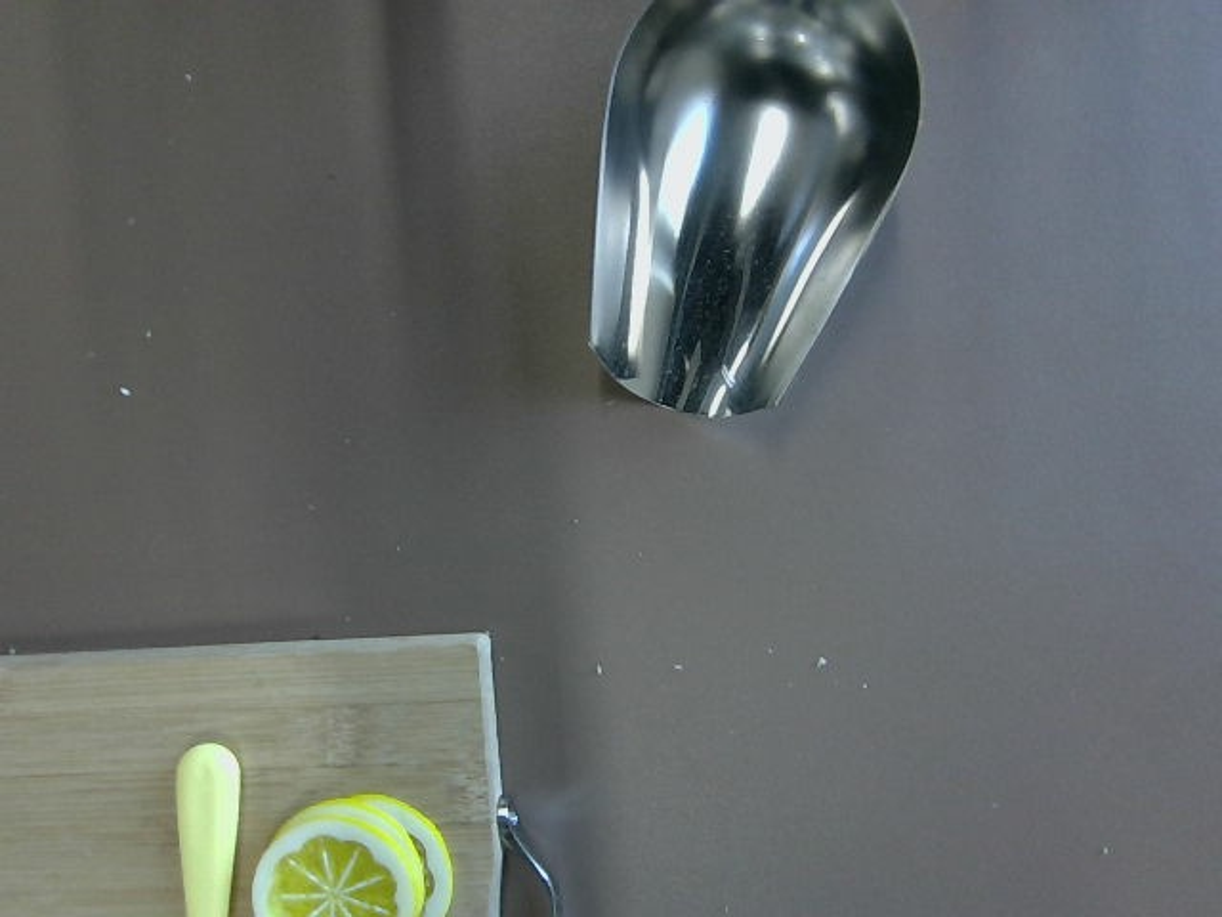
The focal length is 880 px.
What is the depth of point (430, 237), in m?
0.324
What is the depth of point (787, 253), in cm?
28.9
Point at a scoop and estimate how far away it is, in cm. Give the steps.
Location: (751, 199)
Endpoints: (596, 195), (884, 214)
Size in the image = √((884 − 596)² + (214 − 195)²) = 289 px
Physical size ≈ 9.2 cm
Depth = focal length × physical size ÷ size in the image = 880 × 9.2 ÷ 289 = 28.0 cm
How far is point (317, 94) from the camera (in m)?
0.325
